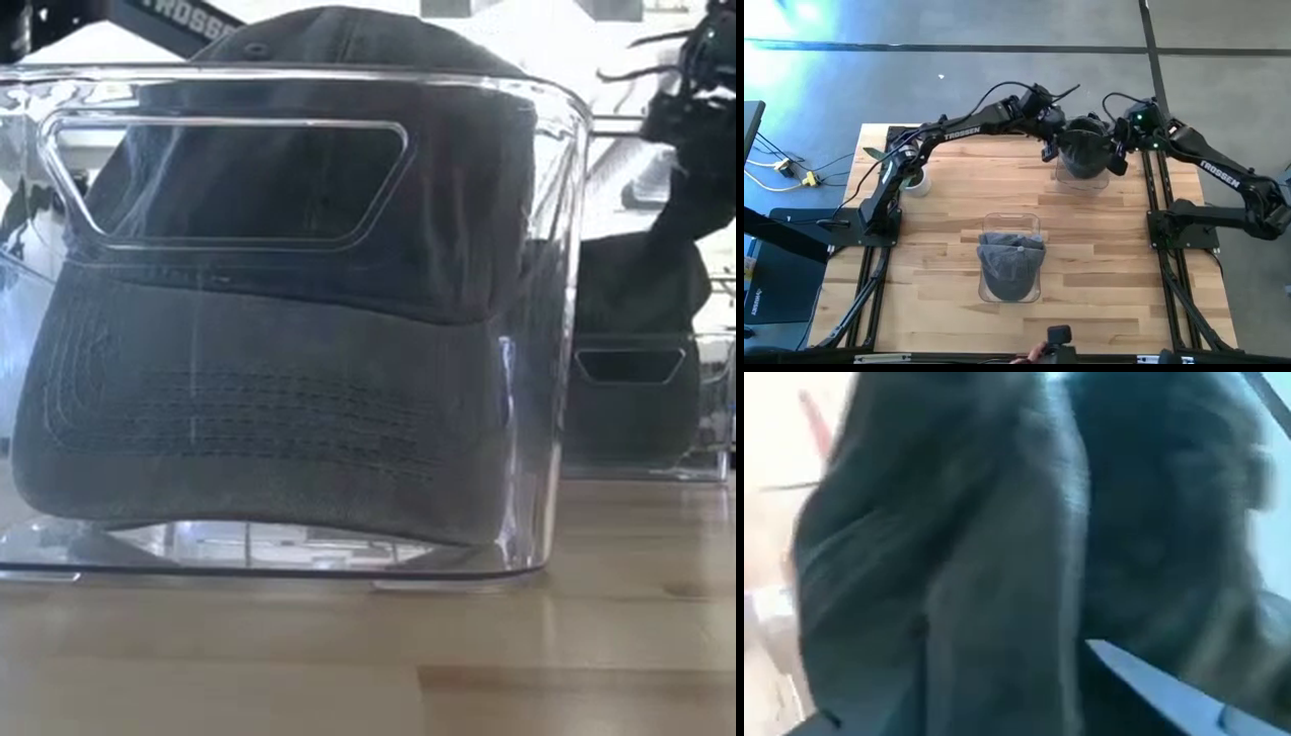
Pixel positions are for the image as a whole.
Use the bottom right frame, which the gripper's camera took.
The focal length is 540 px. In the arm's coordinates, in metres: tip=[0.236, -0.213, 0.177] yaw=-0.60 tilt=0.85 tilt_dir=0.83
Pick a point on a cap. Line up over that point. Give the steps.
Cap: pixel (992, 652)
Going straight down, the gripper lands at: (1011, 661)
Offset right in the image ≈ -0.005 m
Offset up in the image ≈ -0.001 m
Image right, in the arm's axes = (cos(yaw), sin(yaw)) = (cos(-0.60), sin(-0.60)) = (0.825, -0.565)
Image up, in the arm's axes = (-sin(yaw), cos(yaw)) = (0.565, 0.825)
Move = offset right × image right + offset up × image up = -0.005 × (0.825, -0.565) + (-0.001) × (0.565, 0.825) = (-0.005, 0.002) m
New position = tip + move = (0.236, -0.213) + (-0.005, 0.002) = (0.231, -0.211) m
Distance to move = √((-0.005)² + 0.002²) = 0.005 m
Lined up before moving (within 0.02 m)? 0.005 < 0.02, so yes
